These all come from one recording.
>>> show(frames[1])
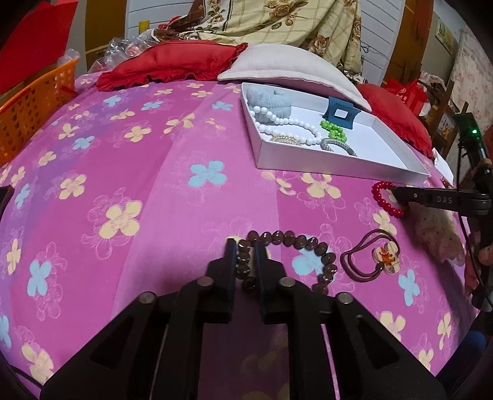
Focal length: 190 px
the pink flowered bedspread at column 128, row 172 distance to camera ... 16.4 centimetres
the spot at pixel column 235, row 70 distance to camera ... 36.4 centimetres
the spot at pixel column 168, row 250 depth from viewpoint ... 12.3 centimetres
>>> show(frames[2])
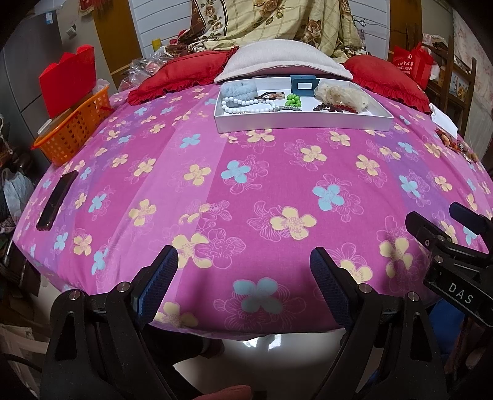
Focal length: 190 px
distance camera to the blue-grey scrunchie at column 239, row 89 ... 34.6 centimetres
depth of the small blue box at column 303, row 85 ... 37.0 centimetres
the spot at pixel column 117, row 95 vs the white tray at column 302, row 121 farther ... The spot at pixel column 117, row 95
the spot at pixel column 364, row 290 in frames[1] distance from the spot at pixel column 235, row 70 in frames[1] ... 46.6 centimetres
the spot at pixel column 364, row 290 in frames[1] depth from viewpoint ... 11.9 centimetres
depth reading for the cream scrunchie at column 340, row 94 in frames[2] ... 30.2 centimetres
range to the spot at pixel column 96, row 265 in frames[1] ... 10.2 centimetres
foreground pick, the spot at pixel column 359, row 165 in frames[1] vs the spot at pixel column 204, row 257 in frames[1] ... The spot at pixel column 204, row 257 in frames[1]
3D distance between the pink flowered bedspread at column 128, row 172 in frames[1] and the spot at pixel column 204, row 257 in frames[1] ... 11.7 centimetres
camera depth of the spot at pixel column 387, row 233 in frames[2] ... 16.2 centimetres
